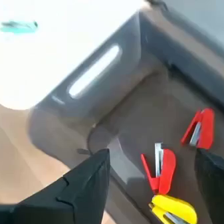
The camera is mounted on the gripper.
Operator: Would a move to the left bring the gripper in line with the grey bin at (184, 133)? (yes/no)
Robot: no
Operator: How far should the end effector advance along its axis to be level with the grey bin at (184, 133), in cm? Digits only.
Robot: 9.7
